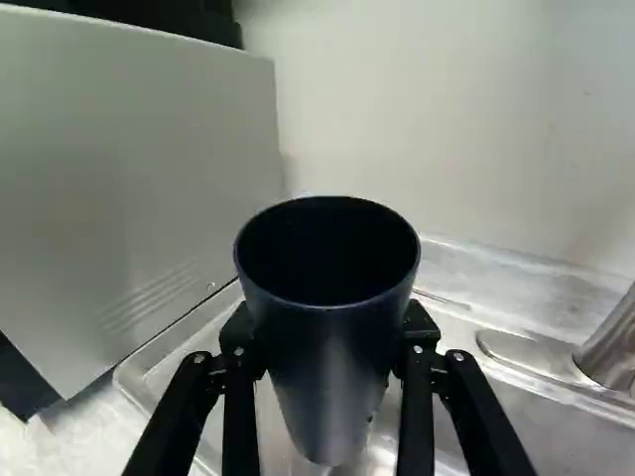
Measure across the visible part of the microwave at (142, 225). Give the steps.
Physical size: about 30.1 cm
Endpoints: (142, 28), (142, 342)
Size in pixels = 342 - 28 = 314 px
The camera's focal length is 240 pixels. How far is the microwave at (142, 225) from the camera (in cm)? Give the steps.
Depth = focal length * physical size / size in pixels = 240 * 30.1 / 314 = 23.0 cm
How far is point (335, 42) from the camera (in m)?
0.339
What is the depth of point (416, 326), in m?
0.122
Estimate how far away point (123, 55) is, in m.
0.181
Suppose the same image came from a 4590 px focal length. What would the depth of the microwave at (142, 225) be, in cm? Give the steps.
Depth = focal length * physical size / size in pixels = 4590 * 30.1 / 314 = 440.0 cm
